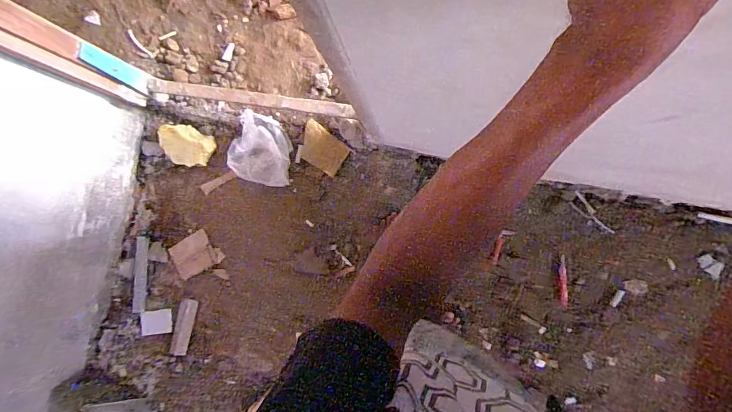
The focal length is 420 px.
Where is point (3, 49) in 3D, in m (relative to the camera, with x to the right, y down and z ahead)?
(-0.801, -0.345, 0.937)

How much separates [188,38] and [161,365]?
3.628ft

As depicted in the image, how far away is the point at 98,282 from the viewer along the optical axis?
1.38 metres

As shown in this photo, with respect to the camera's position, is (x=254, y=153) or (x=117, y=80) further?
(x=254, y=153)

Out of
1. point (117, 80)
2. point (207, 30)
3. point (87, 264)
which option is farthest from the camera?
point (207, 30)

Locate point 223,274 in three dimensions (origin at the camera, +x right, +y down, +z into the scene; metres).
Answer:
(-0.487, 0.231, 1.440)

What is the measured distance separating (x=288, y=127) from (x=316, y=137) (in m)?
0.11

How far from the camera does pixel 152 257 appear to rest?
53.53 inches

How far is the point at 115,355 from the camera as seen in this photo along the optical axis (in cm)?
135.3

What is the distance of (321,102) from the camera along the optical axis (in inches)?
50.49

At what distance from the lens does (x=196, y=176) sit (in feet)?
4.72

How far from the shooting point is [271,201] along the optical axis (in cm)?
146.6

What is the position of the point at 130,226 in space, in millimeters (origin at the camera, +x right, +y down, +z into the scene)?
(-766, 65, 1374)

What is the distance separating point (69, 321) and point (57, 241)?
31.0 centimetres

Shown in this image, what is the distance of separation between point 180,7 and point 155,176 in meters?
0.59

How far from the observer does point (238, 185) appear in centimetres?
145.1

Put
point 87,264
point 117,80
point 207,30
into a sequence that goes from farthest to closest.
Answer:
point 207,30 → point 87,264 → point 117,80

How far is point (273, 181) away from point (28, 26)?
0.74 metres

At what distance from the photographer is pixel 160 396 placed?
4.432ft

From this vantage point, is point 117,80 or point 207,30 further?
point 207,30

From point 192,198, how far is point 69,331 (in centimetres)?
55.4

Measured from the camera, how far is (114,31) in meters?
1.43
